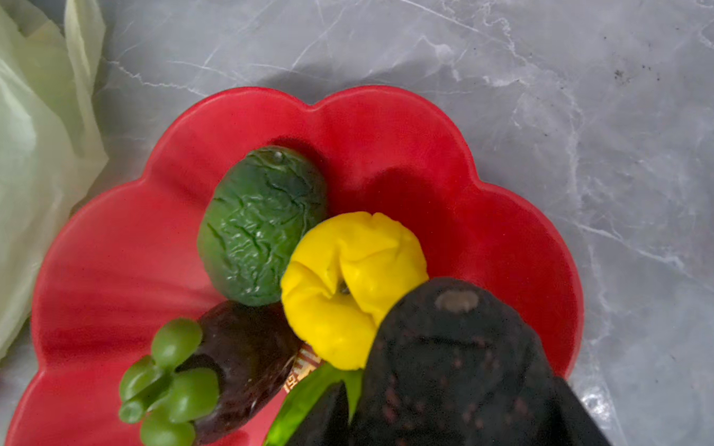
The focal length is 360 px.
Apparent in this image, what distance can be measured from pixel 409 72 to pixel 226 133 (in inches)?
4.23

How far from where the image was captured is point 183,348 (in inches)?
6.56

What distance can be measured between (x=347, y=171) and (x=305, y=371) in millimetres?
100

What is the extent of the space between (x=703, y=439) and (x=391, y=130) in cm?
21.3

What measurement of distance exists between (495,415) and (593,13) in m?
0.23

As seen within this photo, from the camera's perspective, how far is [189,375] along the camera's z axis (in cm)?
16.5

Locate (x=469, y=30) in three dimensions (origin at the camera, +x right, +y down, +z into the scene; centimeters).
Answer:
(7.0, -11.3, 20.6)

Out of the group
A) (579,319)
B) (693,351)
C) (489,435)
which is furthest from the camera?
(693,351)

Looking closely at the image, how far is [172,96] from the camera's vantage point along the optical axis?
0.26 m

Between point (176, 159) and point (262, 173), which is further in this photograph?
point (176, 159)

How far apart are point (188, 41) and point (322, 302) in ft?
0.68

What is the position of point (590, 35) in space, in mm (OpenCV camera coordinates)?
(140, -106, 184)

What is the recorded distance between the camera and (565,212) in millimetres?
180

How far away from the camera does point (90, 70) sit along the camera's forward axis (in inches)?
9.94

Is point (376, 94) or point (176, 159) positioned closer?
point (376, 94)

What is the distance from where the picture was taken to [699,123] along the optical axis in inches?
6.36

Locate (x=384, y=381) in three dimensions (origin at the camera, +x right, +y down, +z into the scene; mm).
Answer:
(6, 30, 74)

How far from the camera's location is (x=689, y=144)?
162mm

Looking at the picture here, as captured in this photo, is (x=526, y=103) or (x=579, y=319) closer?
(x=579, y=319)

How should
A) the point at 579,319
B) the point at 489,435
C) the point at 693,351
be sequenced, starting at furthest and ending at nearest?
the point at 693,351
the point at 579,319
the point at 489,435

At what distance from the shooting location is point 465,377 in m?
0.07

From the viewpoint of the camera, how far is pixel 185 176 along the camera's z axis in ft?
0.66

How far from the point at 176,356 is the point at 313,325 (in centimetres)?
5.8
